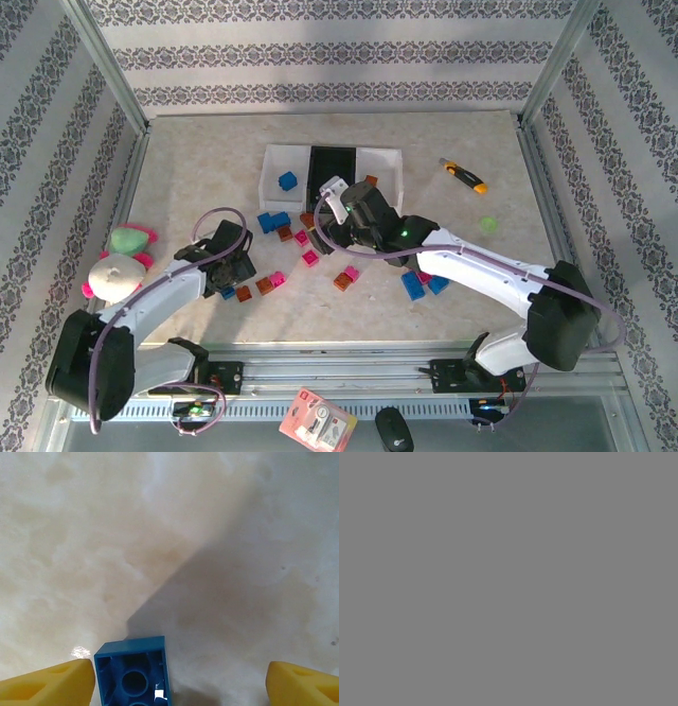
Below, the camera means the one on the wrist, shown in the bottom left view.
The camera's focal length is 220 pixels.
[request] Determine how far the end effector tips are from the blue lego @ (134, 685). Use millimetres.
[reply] 27 mm
